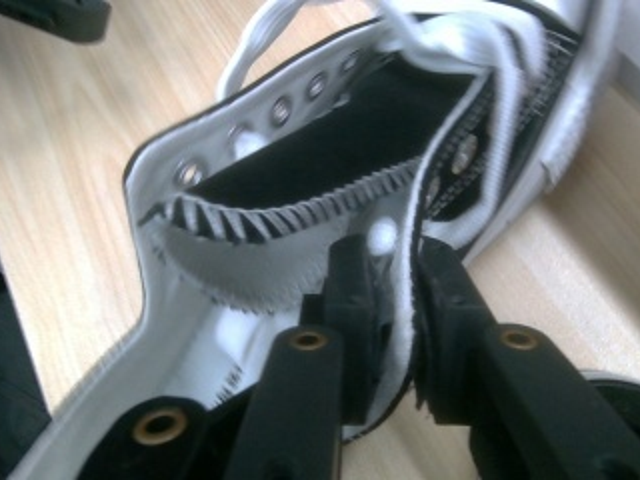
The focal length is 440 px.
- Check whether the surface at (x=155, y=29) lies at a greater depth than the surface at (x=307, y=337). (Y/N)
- Y
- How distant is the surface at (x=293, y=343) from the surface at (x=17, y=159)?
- Approximately 22.1 cm.
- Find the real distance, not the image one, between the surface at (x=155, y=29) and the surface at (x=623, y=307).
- About 24.7 cm.
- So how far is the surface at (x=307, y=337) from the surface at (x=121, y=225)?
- The distance is about 15.6 cm.
